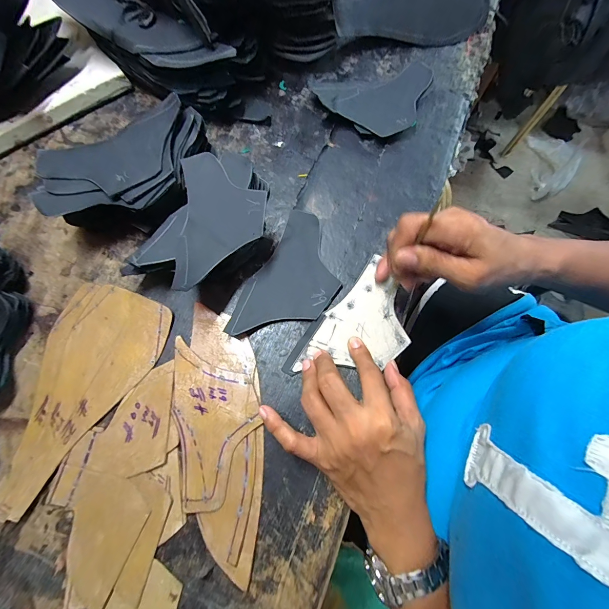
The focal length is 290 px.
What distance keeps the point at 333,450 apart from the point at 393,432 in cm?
4.8

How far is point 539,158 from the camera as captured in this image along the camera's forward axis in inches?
49.52

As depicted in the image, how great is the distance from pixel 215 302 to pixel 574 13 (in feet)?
4.04

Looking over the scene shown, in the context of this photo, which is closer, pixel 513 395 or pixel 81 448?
pixel 513 395

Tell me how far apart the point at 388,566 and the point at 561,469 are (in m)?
0.14

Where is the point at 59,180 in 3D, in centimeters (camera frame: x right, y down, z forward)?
(-23.1, -11.7, 27.5)

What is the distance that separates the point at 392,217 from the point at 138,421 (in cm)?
33.0

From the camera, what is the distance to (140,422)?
0.27m

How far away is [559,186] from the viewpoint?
1.22 m

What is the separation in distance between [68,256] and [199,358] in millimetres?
192

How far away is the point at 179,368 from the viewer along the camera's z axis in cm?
27.9

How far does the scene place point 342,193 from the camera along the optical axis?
33.7cm

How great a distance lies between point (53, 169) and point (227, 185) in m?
0.17

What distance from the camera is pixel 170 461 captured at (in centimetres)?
25.7

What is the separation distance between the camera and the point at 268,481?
0.25 meters

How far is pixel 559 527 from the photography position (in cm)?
14.6

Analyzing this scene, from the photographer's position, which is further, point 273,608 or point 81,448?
point 81,448

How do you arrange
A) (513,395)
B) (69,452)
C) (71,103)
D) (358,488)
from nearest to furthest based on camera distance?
(513,395) < (358,488) < (69,452) < (71,103)

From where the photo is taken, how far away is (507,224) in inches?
48.03

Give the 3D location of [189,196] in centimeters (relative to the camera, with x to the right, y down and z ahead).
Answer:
(-11.5, -10.8, 29.2)

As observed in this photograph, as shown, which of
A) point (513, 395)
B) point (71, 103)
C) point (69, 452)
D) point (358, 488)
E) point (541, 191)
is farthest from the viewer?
point (541, 191)

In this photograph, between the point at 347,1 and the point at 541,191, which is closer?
the point at 347,1

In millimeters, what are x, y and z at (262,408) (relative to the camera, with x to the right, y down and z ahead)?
(-34, 86, 240)
